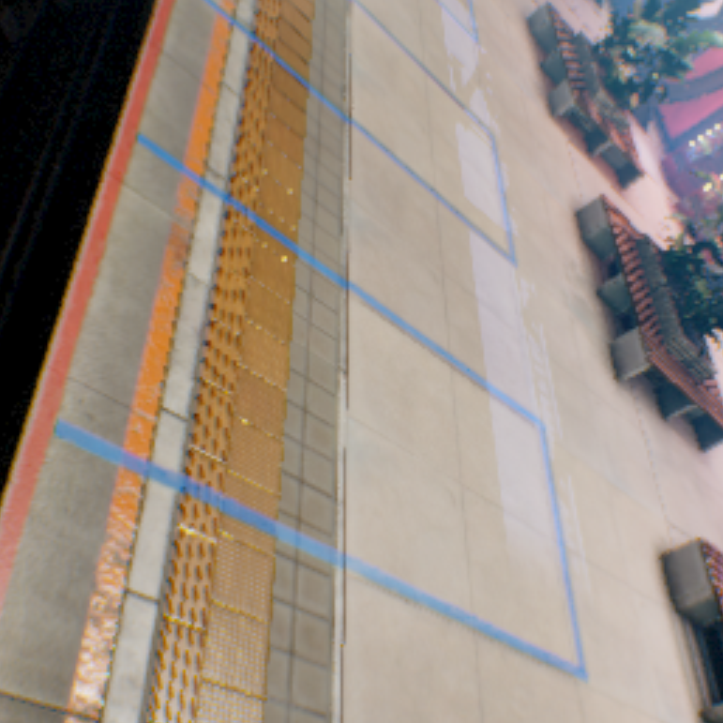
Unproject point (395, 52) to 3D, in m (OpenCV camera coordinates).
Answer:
(0.54, -4.47, 13.04)

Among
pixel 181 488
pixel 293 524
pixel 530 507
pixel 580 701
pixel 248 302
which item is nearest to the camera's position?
pixel 181 488

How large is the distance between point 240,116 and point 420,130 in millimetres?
3904

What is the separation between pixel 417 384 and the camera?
350 inches

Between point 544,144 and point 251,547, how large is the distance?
12273mm

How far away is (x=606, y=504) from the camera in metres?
10.7

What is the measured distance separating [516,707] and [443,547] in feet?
4.78

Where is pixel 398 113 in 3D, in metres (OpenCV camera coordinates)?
(0.53, -3.28, 11.97)

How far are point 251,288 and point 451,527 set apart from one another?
9.06ft

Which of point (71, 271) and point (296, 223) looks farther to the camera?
point (296, 223)

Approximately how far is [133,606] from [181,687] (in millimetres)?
546

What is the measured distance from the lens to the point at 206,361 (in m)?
6.83

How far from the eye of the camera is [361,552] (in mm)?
7005

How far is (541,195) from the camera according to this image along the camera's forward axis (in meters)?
14.9

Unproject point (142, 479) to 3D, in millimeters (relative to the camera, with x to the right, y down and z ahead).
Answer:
(-1376, 756, 5873)

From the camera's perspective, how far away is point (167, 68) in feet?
27.8

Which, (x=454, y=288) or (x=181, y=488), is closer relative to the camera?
(x=181, y=488)

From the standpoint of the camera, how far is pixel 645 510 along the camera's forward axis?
11557 mm

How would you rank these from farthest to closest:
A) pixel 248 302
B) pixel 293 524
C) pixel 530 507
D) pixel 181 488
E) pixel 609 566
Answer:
pixel 609 566 > pixel 530 507 > pixel 248 302 > pixel 293 524 > pixel 181 488

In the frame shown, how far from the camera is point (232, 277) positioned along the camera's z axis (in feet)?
24.9

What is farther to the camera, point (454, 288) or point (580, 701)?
point (454, 288)

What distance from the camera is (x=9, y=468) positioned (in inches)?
209

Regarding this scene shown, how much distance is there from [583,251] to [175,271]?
9587 mm
